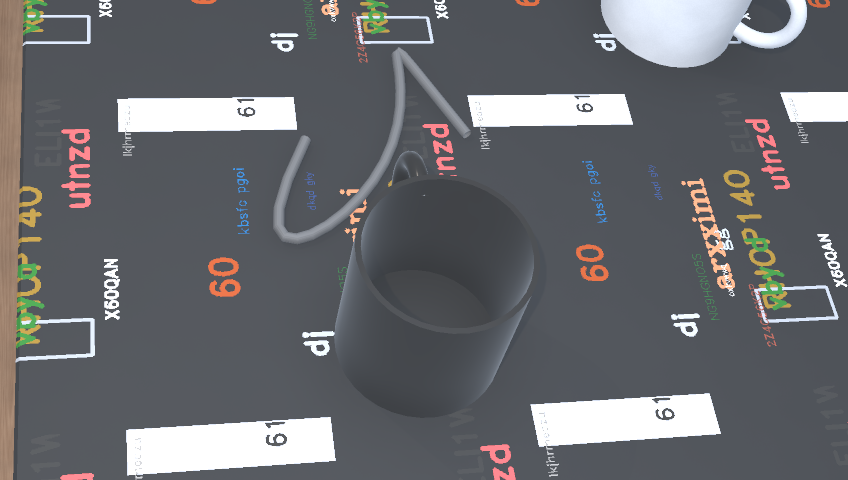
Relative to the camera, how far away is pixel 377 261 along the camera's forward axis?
707 millimetres

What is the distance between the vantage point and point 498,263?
2.267ft

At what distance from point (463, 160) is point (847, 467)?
278mm

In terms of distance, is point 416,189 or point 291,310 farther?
point 291,310

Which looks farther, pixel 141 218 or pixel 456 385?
pixel 141 218

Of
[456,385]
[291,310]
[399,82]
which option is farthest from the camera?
[399,82]

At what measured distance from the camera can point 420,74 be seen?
2.649ft

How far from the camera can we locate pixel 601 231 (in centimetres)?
77.3

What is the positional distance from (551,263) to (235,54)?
232mm

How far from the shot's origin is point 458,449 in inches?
26.81

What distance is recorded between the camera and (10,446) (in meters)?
1.568

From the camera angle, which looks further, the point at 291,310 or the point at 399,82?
the point at 399,82

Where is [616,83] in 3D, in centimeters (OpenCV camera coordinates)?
(12.3, -10.0, 83.9)

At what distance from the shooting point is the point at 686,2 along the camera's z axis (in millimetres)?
806

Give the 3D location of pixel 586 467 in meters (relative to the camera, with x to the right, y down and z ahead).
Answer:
(0.085, 0.120, 0.688)

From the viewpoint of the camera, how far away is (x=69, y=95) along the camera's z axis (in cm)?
76.3

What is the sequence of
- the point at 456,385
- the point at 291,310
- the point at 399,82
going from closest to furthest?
1. the point at 456,385
2. the point at 291,310
3. the point at 399,82

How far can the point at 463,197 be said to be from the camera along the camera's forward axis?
0.670 meters

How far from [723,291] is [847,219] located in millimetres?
107

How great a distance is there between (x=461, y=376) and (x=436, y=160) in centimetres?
17.3

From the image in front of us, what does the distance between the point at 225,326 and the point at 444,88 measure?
0.711 ft

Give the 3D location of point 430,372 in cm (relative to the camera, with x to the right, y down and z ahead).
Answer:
(0.3, 6.5, 64.5)

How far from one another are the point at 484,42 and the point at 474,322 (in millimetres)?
210
